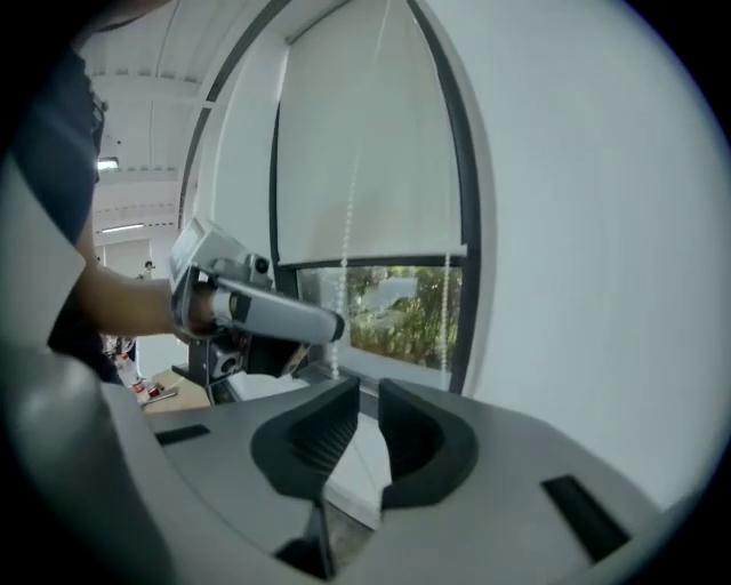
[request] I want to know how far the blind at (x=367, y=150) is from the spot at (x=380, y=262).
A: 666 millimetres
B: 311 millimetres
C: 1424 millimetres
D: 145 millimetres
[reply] B
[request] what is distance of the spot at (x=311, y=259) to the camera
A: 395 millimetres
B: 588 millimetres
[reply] B
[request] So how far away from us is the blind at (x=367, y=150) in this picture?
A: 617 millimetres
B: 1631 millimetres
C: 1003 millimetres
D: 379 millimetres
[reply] D
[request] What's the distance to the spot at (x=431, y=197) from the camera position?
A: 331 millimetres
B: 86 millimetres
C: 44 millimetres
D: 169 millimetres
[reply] A
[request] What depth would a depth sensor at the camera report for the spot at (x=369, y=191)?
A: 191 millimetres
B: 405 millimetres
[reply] B
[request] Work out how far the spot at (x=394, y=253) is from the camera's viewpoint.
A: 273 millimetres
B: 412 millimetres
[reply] B
